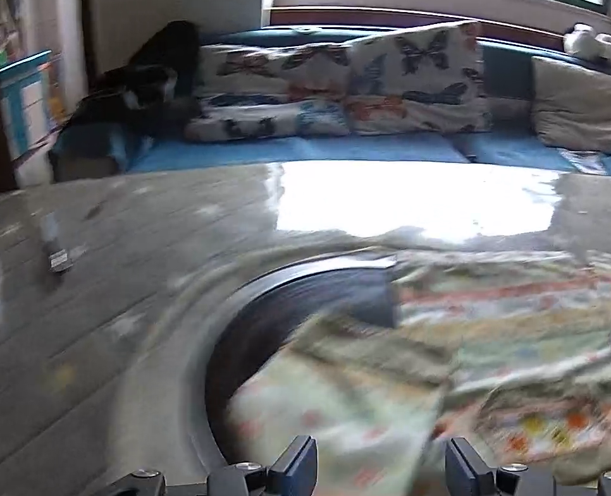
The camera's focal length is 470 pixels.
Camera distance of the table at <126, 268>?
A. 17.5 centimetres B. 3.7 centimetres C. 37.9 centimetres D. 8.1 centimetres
C.
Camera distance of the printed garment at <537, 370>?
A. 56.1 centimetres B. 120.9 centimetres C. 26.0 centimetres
C.
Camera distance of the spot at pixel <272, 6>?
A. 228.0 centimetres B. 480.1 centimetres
A.
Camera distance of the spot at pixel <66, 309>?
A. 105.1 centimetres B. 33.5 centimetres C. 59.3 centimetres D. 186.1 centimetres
B.
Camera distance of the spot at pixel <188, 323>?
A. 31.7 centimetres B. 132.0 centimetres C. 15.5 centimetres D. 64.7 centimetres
A.
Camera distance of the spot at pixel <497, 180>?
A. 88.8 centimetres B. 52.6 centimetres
B.
